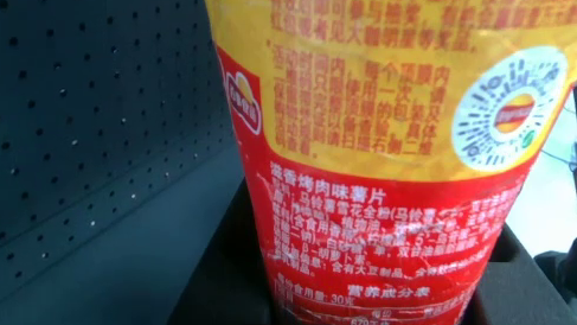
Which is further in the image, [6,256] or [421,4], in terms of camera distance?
[6,256]

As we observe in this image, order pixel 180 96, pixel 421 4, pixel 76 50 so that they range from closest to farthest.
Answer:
pixel 421 4 → pixel 76 50 → pixel 180 96

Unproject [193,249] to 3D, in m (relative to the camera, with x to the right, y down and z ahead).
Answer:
(-0.097, 0.090, 0.411)

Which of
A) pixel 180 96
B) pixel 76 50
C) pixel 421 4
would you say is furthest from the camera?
pixel 180 96

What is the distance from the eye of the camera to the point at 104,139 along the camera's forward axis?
0.368 metres

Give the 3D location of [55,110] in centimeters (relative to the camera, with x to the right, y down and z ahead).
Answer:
(-18.1, -4.0, 31.6)

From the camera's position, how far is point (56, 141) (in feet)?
1.077

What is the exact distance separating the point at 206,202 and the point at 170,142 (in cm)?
8.0

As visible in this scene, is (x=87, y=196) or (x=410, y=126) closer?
(x=410, y=126)

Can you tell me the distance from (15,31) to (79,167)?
129mm

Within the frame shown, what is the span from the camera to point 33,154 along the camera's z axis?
316 mm

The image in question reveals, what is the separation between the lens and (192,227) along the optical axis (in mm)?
433

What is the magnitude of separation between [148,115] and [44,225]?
134mm

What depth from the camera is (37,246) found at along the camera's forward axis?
1.145 feet

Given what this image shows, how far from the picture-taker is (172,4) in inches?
14.48

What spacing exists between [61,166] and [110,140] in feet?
0.159

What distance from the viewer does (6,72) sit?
10.85 inches

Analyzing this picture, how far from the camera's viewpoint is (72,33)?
0.302 metres

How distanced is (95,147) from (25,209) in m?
0.073

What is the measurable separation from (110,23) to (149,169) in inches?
6.39

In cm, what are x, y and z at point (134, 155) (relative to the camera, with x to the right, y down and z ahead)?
(-15.5, -0.7, 40.7)

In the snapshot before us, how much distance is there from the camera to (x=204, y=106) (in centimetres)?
47.1

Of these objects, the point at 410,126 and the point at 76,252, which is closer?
the point at 410,126
